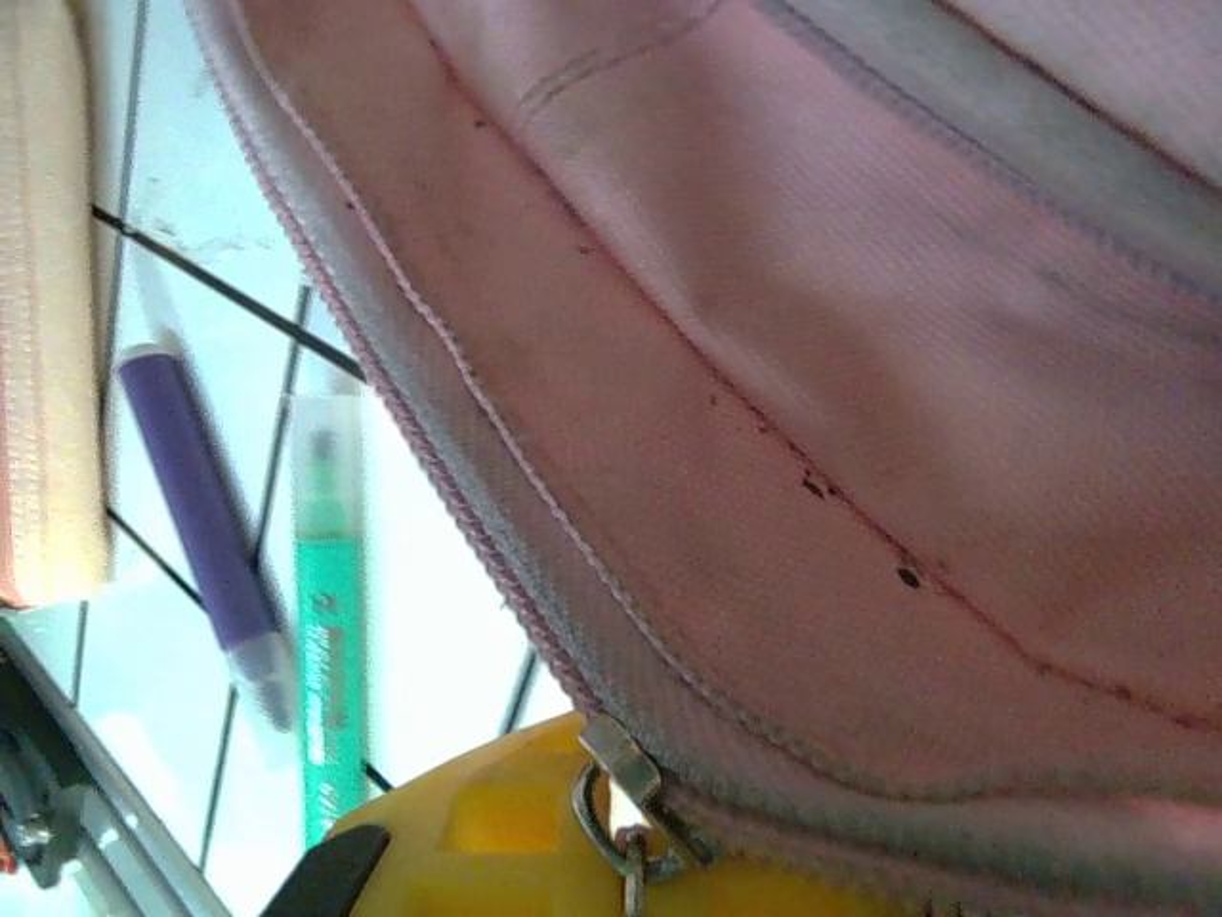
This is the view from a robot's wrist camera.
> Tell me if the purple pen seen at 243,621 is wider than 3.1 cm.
no
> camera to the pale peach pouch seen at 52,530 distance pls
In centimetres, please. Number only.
25.4
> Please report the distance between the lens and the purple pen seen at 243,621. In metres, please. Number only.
0.212
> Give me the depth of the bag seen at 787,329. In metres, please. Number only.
0.123
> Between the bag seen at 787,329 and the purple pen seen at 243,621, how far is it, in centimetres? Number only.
17.3
